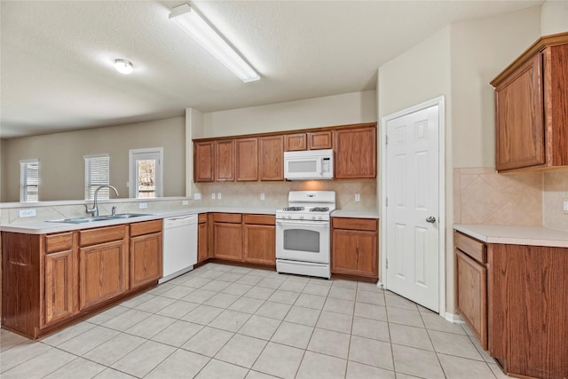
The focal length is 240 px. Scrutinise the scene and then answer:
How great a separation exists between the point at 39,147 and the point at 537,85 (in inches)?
373

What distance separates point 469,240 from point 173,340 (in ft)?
8.16

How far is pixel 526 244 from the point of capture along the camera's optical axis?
1.54 metres

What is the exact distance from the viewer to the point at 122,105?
14.1ft

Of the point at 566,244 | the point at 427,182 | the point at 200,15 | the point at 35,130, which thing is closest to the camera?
the point at 566,244

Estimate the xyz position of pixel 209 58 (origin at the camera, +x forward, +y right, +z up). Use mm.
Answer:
(2766, -853, 1513)

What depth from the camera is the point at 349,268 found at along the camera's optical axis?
318 centimetres

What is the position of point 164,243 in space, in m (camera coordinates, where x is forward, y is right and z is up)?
(3.12, -1.55, -0.70)

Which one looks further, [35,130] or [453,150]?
[35,130]

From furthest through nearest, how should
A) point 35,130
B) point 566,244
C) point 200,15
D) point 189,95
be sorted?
point 35,130
point 189,95
point 200,15
point 566,244

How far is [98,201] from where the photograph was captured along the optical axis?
2.84 meters

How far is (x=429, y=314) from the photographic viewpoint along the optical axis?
7.58ft

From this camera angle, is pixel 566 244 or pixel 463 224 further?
pixel 463 224

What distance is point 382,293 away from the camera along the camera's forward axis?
2.83 metres

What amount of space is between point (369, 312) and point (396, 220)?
1056 mm

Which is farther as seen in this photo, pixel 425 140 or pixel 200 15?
pixel 425 140

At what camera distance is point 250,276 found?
11.2 feet

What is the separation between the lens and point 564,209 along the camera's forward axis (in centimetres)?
183

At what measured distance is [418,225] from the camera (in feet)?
8.25

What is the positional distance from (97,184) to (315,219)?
211 inches

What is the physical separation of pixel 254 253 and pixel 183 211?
1222mm

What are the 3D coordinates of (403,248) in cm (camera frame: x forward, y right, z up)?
(270, 134, -66)

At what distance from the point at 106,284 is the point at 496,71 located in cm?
419
